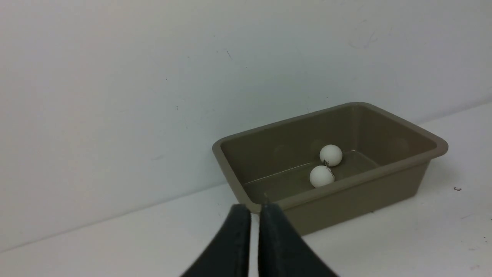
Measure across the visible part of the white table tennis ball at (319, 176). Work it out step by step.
Physical size ~ 3.6 cm
Opposite edges: (310, 180), (331, 171)
Size in pixels = sqrt((331 - 310)**2 + (180 - 171)**2) = 23 px
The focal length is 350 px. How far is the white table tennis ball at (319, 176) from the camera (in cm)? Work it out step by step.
Depth = focal length * physical size / size in pixels = 350 * 3.6 / 23 = 54.8 cm
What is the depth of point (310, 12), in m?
0.561
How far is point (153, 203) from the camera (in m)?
0.609
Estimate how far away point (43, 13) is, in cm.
43.9
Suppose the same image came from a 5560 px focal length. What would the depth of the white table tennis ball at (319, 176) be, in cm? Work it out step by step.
Depth = focal length * physical size / size in pixels = 5560 * 3.6 / 23 = 870.3 cm
